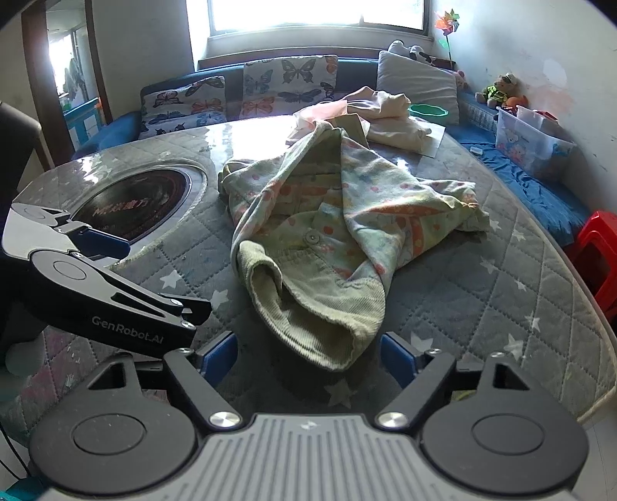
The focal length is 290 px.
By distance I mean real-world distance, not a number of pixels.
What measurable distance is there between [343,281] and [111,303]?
0.575 ft

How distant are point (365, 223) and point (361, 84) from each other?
6.200ft

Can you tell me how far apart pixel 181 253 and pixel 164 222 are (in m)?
0.080

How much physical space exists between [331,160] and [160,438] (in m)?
0.340

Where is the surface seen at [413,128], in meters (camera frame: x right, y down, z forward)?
(0.185, -0.242, 0.445)

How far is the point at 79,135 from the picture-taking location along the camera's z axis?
2.314m

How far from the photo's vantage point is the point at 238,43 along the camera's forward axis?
6.288 feet

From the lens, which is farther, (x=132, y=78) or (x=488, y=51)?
(x=132, y=78)

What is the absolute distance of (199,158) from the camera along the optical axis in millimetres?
449

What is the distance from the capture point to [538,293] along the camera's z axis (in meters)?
0.221

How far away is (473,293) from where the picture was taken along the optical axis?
0.226 metres

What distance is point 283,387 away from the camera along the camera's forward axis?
177mm

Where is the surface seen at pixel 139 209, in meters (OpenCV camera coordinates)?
(-0.244, -0.080, 0.355)

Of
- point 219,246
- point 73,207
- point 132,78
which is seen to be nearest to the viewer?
point 219,246

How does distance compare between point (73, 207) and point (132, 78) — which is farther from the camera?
point (132, 78)

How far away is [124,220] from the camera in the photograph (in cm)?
33.7

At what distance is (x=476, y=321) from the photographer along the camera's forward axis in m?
0.205

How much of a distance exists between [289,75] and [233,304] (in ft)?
5.930

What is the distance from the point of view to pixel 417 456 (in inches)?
1.65

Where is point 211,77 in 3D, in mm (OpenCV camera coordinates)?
(-643, -1236, 1514)

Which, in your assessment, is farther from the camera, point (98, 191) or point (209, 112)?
point (209, 112)

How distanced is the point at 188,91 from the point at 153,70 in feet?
1.527

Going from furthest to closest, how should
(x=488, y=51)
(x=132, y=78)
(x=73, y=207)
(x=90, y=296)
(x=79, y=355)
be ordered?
(x=132, y=78) → (x=488, y=51) → (x=73, y=207) → (x=79, y=355) → (x=90, y=296)
